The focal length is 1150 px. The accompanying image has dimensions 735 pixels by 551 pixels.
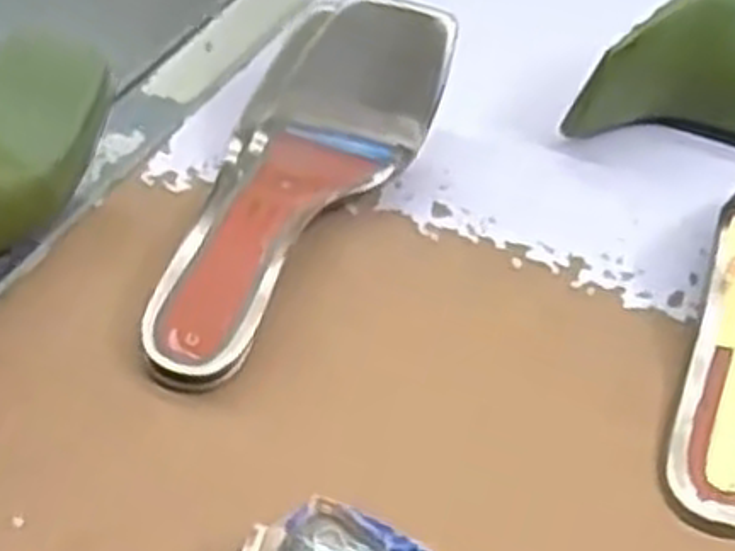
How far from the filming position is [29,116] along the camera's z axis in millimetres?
537

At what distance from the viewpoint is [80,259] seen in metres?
0.56

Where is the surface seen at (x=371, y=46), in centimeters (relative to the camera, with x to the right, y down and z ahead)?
(0.2, -11.7, 58.8)

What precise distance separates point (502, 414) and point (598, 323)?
0.267ft

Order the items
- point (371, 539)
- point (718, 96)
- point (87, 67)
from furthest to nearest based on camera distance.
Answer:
point (718, 96), point (87, 67), point (371, 539)

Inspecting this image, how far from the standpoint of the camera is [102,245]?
56.3 cm

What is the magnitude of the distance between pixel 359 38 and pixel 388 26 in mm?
16

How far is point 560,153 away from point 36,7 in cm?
111.7

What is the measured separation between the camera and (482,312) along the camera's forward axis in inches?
21.51

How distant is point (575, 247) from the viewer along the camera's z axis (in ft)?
1.93

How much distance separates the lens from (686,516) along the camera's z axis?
1.552 ft

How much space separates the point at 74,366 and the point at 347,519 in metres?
0.15

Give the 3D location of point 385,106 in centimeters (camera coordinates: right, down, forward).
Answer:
(0.9, -8.7, 58.8)

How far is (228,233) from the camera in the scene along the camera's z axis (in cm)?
53.4

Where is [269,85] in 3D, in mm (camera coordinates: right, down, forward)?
(-52, -101, 605)

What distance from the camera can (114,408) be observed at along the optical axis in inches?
19.20

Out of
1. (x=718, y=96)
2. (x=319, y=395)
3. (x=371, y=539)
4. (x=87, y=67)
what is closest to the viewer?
(x=371, y=539)

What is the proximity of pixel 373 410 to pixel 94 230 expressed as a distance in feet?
0.58

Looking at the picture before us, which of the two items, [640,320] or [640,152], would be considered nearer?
[640,320]

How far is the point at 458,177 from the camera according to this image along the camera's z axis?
2.036 ft

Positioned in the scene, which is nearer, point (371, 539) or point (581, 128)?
point (371, 539)

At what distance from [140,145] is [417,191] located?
5.97 inches
